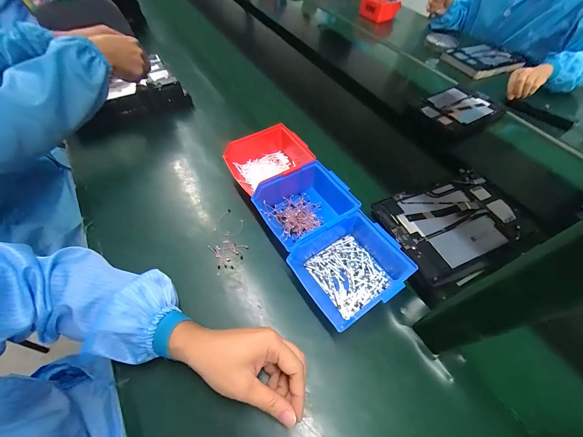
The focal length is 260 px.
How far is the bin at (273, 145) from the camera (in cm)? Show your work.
Edge pixels: (231, 174), (298, 136)
True span ~ 14.7 cm
Apparent span = sqrt((298 - 231)**2 + (174 - 136)**2) = 77 px
Distance from the camera = focal length * true span / apparent span = 260 * 14.7 / 77 = 49.6 cm
